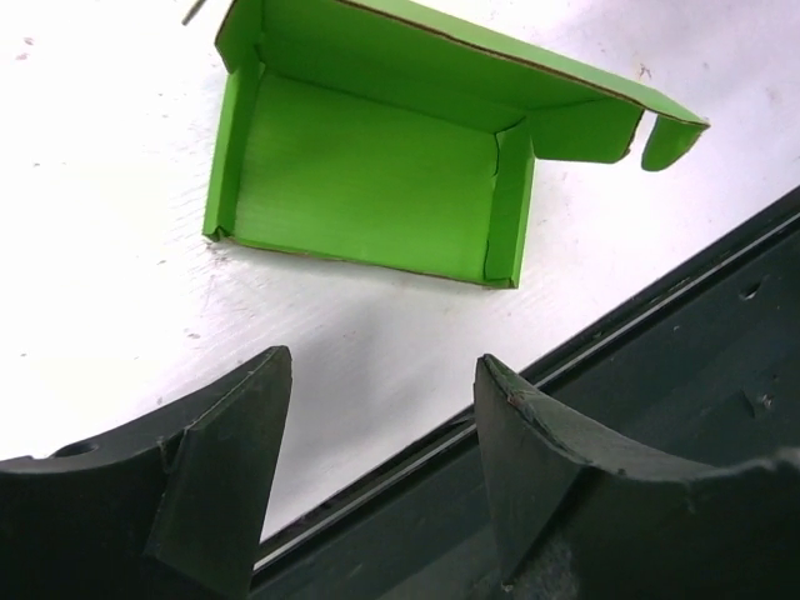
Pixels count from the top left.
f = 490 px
What is the remaining forward travel for the fingers to reach the green paper box at (388, 125)?
12.3 cm.
